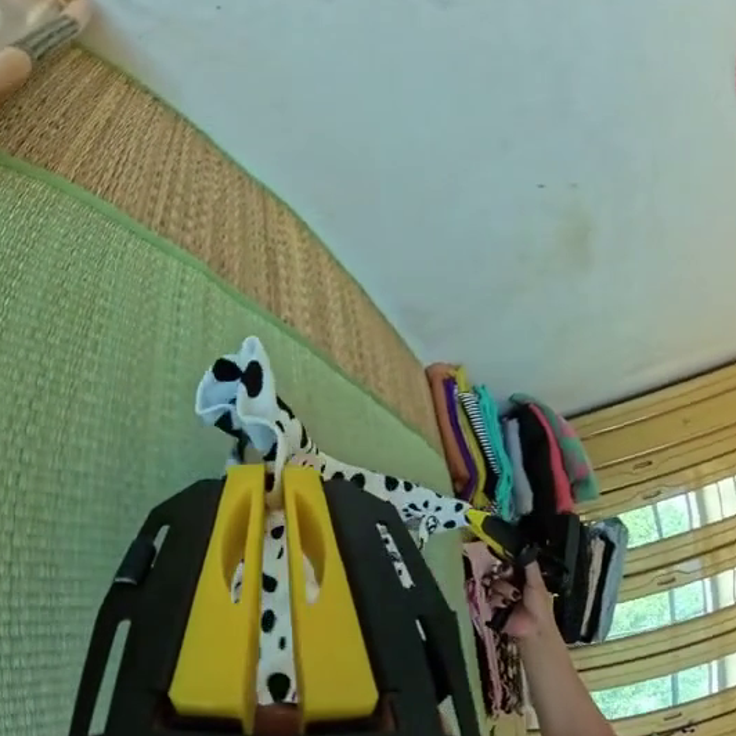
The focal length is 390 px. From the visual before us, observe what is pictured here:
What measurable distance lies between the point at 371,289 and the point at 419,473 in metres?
0.431

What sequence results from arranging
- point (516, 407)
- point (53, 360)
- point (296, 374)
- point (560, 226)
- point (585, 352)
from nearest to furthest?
point (53, 360), point (296, 374), point (560, 226), point (585, 352), point (516, 407)

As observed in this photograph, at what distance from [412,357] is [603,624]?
123.3cm

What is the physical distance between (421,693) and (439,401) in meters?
1.172

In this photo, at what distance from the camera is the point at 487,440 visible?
3.686ft

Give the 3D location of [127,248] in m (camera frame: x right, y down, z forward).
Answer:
(-0.197, -0.117, 0.295)

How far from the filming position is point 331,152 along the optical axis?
24.22 inches

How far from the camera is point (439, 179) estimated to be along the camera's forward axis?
0.702 meters

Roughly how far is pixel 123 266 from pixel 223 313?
0.391ft

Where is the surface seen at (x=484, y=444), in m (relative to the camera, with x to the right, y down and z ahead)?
(0.346, 0.207, 1.121)

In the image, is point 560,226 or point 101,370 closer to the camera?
point 101,370

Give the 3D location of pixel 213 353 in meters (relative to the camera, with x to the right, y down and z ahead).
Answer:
(-0.140, -0.018, 0.346)

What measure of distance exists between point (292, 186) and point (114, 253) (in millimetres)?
441

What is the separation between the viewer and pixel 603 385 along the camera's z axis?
1675mm

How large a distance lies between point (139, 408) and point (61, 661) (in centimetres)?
17.8

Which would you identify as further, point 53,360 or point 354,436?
point 354,436

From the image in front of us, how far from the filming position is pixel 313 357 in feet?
1.773

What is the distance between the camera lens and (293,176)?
638mm

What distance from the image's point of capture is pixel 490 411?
1.216 meters

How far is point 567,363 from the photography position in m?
1.448

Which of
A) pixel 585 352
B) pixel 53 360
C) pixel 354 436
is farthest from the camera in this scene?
pixel 585 352

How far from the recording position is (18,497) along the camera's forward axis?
142mm

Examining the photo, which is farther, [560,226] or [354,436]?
[560,226]
